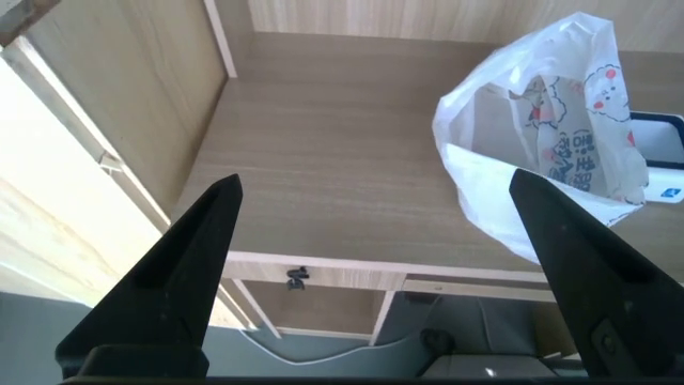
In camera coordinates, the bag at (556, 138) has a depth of 532 millimeters.
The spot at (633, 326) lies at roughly 75 millimeters from the camera.
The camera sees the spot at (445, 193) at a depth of 498 millimeters.
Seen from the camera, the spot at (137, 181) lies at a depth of 431 millimeters.
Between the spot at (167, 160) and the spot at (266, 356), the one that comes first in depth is the spot at (167, 160).
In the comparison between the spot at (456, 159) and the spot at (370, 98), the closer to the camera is the spot at (456, 159).
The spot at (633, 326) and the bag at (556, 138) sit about 541 millimeters from each other.
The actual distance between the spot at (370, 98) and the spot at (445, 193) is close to 217 millimeters.
